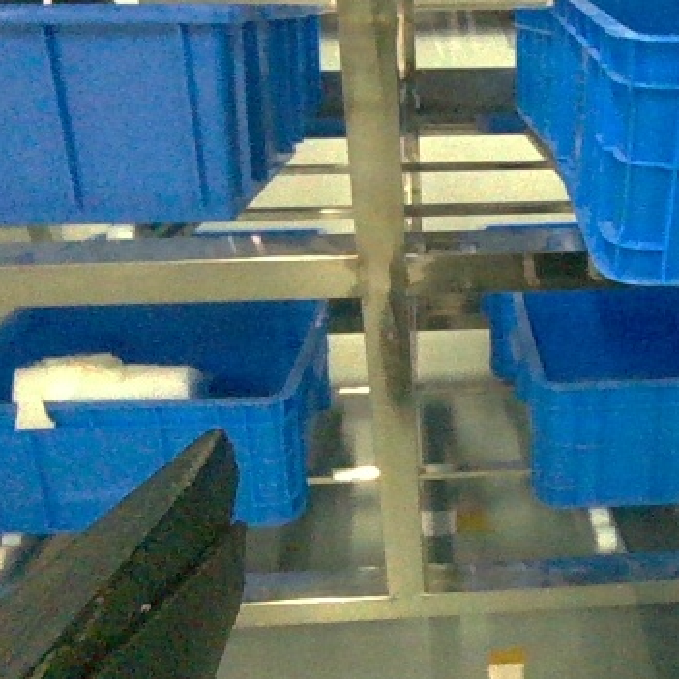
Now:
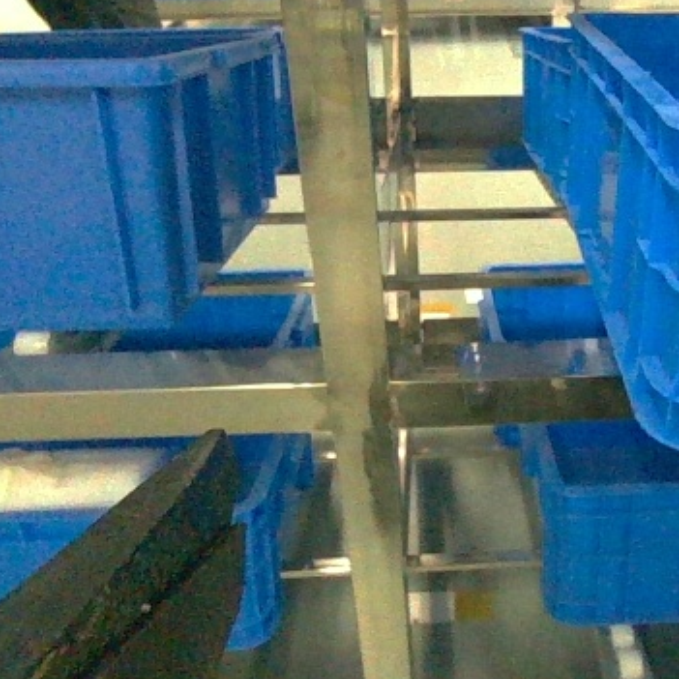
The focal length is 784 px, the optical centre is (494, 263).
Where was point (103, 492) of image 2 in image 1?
[156, 388]
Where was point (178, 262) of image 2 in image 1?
[237, 167]
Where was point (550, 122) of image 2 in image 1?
[537, 82]
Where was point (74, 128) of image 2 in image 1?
[161, 54]
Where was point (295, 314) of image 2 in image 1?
hidden
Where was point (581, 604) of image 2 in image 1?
[564, 486]
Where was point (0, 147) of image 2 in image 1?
[103, 72]
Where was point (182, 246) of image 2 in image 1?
[240, 157]
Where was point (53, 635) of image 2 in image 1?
on the gripper
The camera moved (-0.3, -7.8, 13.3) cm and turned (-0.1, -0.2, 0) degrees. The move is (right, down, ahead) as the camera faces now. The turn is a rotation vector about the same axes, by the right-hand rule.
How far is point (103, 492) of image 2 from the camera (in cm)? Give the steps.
Match in image 1: (156, 388)
Lens distortion: small
Corrected for the turn = (156, 388) rotated by (0.1, 0.2, 0) degrees = (159, 386)
Shift in y = 386 - 492 = -106 px
Pixels from centre = 386 - 263 = 123 px
Depth = (focal length * move down - pixels from centre * move ahead) / shift = (784 * (-7.8) - 123 * 13.3) / (-106) = (-6115.2 - 1635.9) / (-106) = -7751.1 / (-106) = 73.1 cm
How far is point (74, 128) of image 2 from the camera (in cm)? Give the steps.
Match in image 1: (161, 54)
Lens distortion: small
Corrected for the turn = (161, 54) rotated by (0.1, 0.2, 0) degrees = (164, 53)
Shift in x = 164 - 74 = 90 px
Pixels from centre = 164 - 494 = -330 px
Depth = (focal length * move right - pixels from centre * move ahead) / shift = (784 * (-0.3) - (-330) * 13.3) / 90 = (-235.2 - (-4389)) / 90 = 4153.8 / 90 = 46.2 cm
